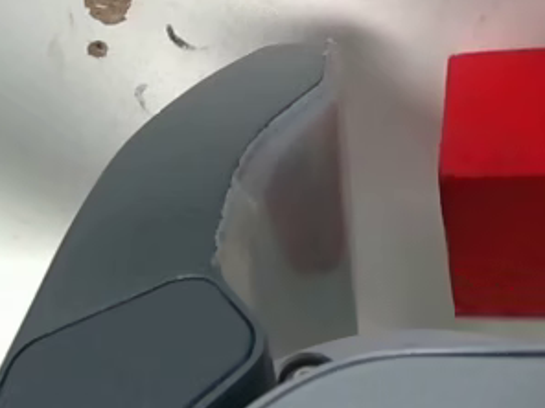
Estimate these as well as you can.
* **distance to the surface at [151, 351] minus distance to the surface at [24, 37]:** -99 mm.
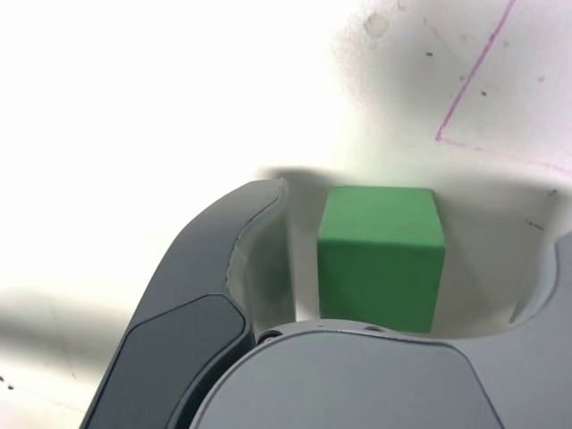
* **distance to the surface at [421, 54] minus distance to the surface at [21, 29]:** -28 mm.
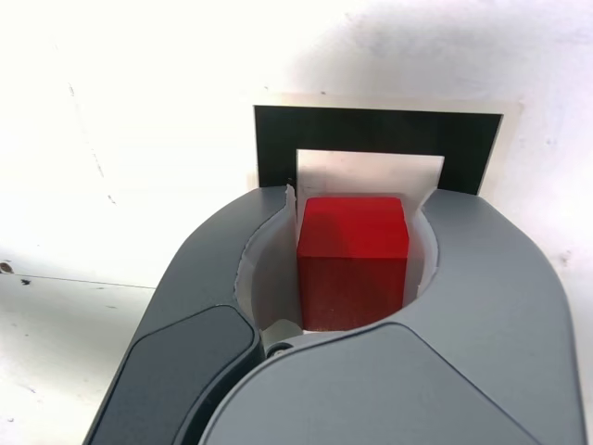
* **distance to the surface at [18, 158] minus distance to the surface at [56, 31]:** 36 mm.
